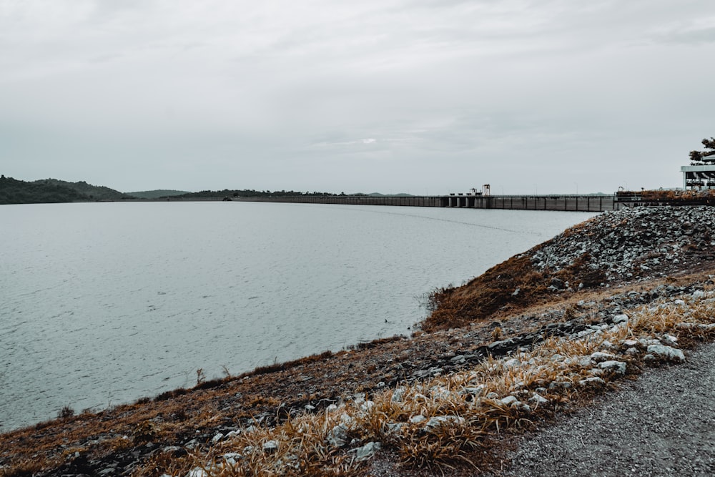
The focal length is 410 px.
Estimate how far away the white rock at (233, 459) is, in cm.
597.3
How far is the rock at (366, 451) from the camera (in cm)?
551.2
